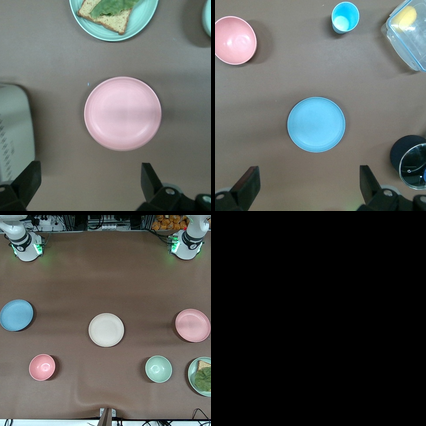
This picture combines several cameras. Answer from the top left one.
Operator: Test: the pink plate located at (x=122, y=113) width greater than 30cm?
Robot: no
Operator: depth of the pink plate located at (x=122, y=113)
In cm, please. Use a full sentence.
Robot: Measured from the camera, the pink plate located at (x=122, y=113) is 46.6cm away.
